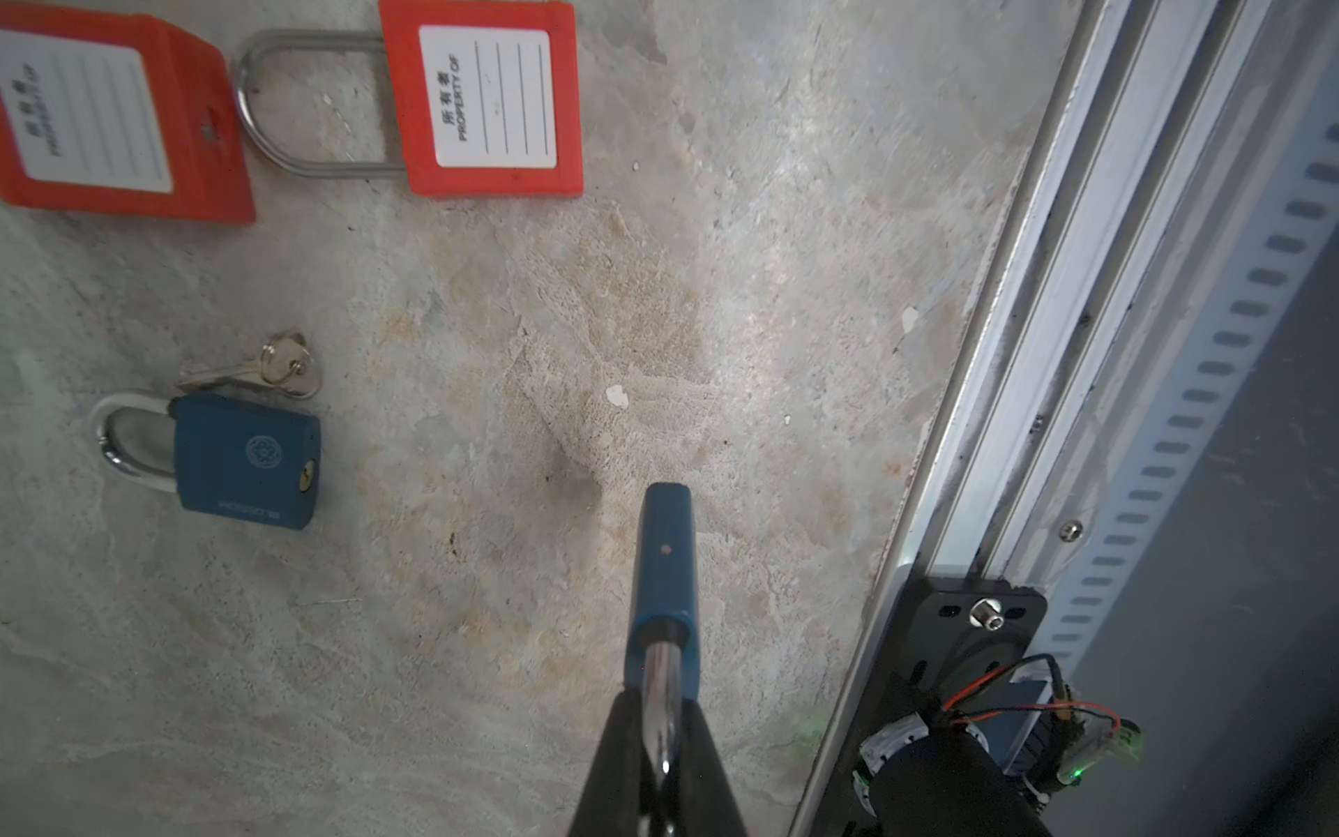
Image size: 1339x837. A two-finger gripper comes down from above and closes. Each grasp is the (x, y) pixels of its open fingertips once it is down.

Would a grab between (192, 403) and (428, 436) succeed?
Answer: No

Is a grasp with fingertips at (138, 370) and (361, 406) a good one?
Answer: No

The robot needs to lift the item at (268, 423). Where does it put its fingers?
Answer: [[221, 356], [225, 529]]

